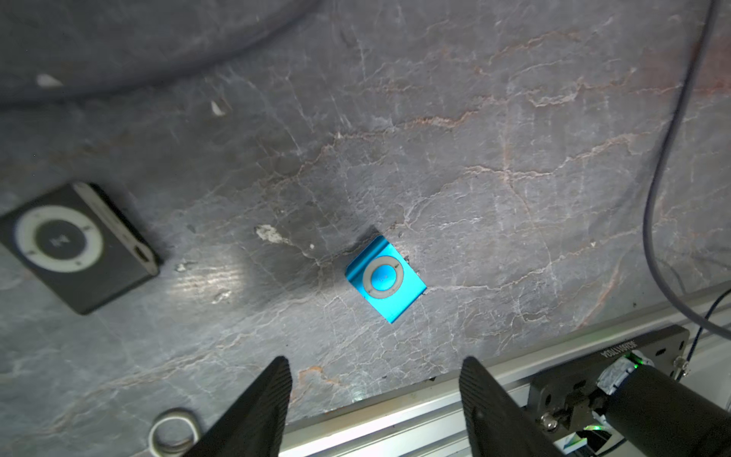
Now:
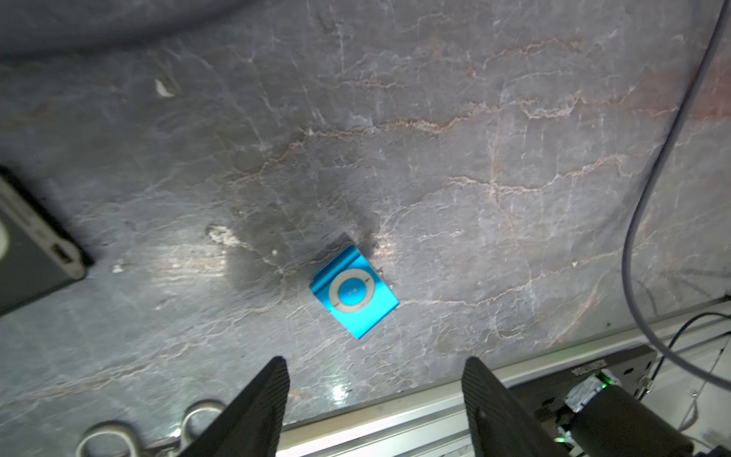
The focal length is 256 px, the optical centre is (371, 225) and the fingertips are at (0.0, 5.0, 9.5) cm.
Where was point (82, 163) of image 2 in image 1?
[154, 176]
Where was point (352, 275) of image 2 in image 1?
[382, 262]
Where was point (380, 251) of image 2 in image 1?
[405, 240]
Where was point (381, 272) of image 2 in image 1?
[407, 260]
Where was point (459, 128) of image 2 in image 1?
[471, 121]
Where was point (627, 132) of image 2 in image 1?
[633, 111]
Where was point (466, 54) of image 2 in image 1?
[472, 54]
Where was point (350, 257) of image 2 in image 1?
[379, 246]
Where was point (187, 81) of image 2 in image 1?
[236, 100]
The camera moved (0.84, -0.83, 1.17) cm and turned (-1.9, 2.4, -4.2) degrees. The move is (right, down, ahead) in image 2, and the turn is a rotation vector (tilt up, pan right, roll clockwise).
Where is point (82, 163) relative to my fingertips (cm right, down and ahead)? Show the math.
Same point in image 1: (154, 176)
Lens distortion: small
With the camera's turn undone = (154, 176) rotated by (1.9, -2.4, 4.2) degrees = (138, 148)
Disparity in x = 138 - 82 = 56 px
Pixels from centre = 138 - 371 = -233 px
Depth = (focal length · move right - pixels from centre · move ahead) / disparity = (256 · 0.84 - (-233) · 1.17) / 56 = (215.04 - (-272.61)) / 56 = 487.65 / 56 = 8.7 cm
Right of the camera = (x - centre x) · depth / focal length = (82 - 371) · 8.7 / 256 = -9.8 cm
Down from the camera = (y - centre y) · depth / focal length = (163 - 225) · 8.7 / 256 = -2.1 cm
Offset = (right, down, depth) - fingertips = (-9.8, -2.1, 8.7) - (0.0, 5.0, 9.5) = (-9.8, -7.1, -0.8) cm
Between the fingers? no
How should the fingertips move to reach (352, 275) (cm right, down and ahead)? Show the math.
Same point in image 1: (382, 262)
Lens distortion: small
With the camera's turn undone = (382, 262) rotated by (1.9, -2.4, 4.2) degrees = (369, 254)
Disparity in y = 254 - 275 = -21 px
Pixels from centre = 254 - 225 = 29 px
Depth = (focal length · move down - pixels from centre · move ahead) / disparity = (256 · (-0.83) - 29 · 1.17) / (-21) = (-212.48 - 33.93) / (-21) = -246.41 / (-21) = 11.7 cm
Right of the camera ≈ -0.9 cm
Down from the camera ≈ 2.1 cm
Offset = (right, down, depth) - fingertips = (-0.9, 2.1, 11.7) - (0.0, 5.0, 9.5) = (-0.9, -2.9, 2.2) cm
Between the fingers? no
